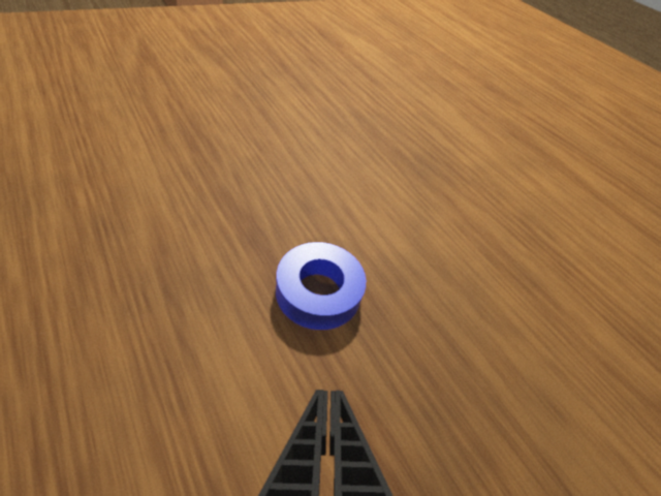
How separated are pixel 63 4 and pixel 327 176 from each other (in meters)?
2.253

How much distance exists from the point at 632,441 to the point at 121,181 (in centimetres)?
41.6

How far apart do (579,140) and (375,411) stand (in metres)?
0.451

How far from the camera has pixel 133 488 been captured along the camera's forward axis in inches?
7.79

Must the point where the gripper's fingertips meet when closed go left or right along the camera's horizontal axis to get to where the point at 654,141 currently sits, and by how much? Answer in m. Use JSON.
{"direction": "right", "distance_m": 0.429}

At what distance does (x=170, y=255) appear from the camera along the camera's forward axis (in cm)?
29.3

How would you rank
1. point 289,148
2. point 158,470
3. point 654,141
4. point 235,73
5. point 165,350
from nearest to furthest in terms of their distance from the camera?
point 158,470
point 165,350
point 289,148
point 235,73
point 654,141

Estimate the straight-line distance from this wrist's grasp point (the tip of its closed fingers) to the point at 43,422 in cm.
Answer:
17.0

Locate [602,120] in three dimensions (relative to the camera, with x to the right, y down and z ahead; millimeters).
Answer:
(372, -174, 546)

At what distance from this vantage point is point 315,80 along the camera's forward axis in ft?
1.646

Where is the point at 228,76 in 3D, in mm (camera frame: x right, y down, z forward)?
(-121, -203, 475)

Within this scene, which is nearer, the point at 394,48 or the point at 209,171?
the point at 209,171

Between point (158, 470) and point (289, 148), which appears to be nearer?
point (158, 470)

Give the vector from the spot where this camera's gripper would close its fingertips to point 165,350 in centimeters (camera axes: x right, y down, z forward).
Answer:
(-10.1, 0.9, 10.4)

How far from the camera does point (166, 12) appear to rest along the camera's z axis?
568 millimetres

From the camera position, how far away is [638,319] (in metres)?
0.319

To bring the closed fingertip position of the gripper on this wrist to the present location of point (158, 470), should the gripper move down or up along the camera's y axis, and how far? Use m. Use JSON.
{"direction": "down", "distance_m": 0.060}

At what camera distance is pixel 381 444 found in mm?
228

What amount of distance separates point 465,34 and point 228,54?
41.9 centimetres

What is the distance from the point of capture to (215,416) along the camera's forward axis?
22.5cm

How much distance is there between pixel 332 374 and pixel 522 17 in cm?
86.1

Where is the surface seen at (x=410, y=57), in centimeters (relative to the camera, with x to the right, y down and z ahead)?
(11.8, -28.2, 59.0)

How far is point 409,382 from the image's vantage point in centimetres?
25.5

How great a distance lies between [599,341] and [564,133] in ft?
1.022

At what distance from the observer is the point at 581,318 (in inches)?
12.25

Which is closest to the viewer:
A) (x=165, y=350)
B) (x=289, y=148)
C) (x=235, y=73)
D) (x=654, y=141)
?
(x=165, y=350)

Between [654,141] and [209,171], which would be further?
[654,141]
